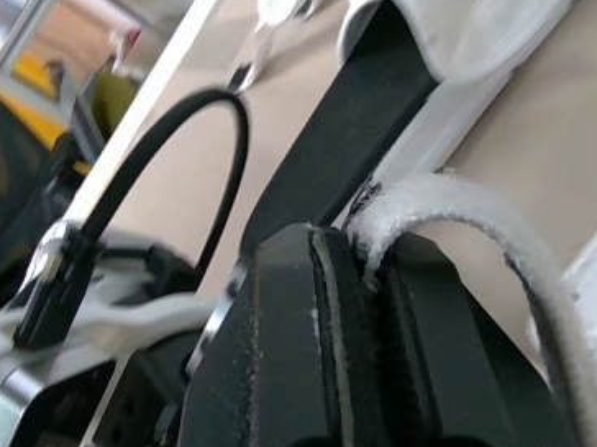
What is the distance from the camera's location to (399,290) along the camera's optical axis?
0.070 meters

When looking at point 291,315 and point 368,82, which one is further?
point 368,82

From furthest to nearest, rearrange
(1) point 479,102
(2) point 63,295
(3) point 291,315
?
(1) point 479,102 > (2) point 63,295 > (3) point 291,315

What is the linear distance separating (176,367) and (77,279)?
0.162 ft

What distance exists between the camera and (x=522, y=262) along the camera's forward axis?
0.082m

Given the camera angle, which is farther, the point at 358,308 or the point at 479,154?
the point at 479,154

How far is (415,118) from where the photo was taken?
23.7 centimetres

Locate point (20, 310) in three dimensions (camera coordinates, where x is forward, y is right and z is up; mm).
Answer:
(182, -79, -25)

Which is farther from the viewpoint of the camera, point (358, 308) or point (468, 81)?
point (468, 81)

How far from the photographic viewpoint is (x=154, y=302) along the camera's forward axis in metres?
0.228

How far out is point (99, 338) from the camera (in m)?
0.201

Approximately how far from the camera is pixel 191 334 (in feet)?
0.746

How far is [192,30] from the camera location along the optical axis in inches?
29.53

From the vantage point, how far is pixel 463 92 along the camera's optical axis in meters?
0.235

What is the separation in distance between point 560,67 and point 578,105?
0.021 m

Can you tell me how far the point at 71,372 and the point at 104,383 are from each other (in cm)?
2.4

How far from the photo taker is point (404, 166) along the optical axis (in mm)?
243

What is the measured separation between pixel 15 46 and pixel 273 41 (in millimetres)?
690

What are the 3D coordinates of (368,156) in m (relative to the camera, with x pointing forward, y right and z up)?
(0.242, 0.026, 0.026)

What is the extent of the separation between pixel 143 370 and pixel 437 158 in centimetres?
13.2

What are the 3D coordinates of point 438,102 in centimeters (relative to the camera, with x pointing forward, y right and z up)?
(23.5, 5.2, 4.5)

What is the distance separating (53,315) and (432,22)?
155 millimetres

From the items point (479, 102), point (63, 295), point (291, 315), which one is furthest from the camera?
point (479, 102)
